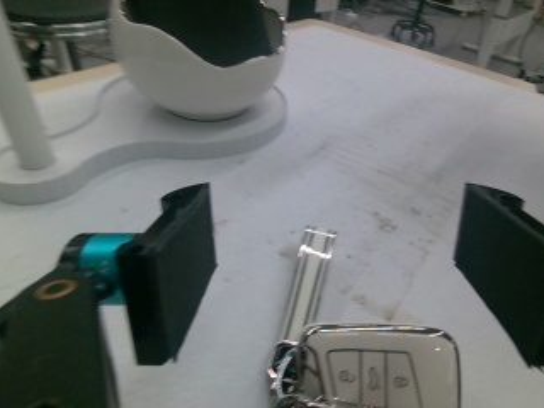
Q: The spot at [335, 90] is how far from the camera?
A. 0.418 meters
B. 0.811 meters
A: A.
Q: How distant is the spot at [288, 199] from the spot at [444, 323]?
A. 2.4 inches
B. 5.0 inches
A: B.
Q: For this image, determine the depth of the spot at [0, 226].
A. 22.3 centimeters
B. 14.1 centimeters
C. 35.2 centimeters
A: A.
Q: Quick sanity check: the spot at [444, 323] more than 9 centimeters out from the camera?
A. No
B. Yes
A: B.
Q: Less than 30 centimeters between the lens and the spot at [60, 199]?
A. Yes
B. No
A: A.
